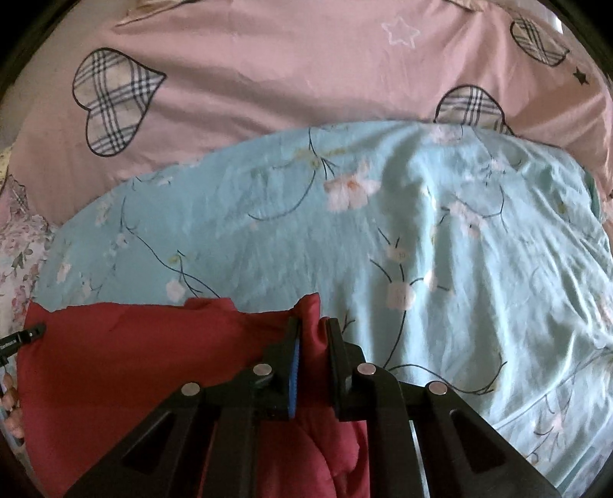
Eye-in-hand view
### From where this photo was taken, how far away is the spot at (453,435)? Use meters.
0.043

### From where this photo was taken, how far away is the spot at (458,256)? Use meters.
0.194

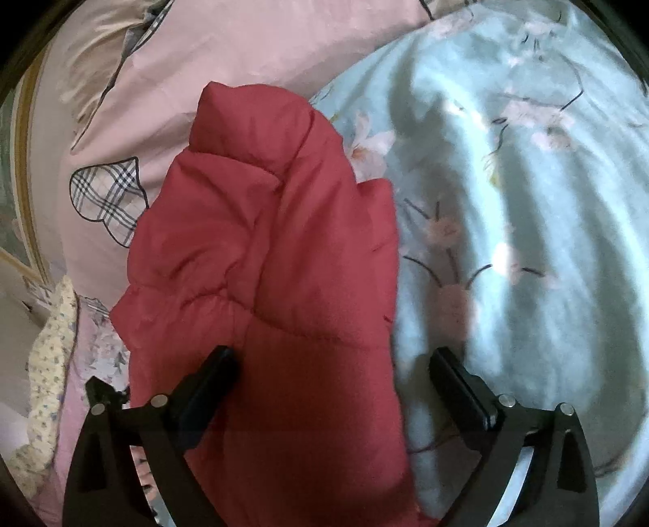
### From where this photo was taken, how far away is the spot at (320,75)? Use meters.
0.203

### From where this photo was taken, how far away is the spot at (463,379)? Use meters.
0.079

